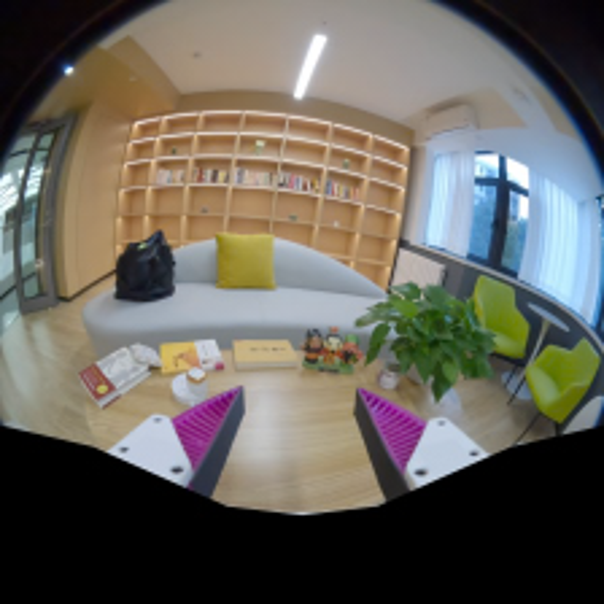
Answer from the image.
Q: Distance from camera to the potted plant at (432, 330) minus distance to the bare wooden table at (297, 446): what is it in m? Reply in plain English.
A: About 0.14 metres further away.
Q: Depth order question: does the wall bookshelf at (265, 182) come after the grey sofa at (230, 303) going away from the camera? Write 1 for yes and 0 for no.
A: 1
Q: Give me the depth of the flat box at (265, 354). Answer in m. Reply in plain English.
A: Looks like 0.74 metres.
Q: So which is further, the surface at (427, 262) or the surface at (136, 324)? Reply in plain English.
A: the surface at (427, 262)
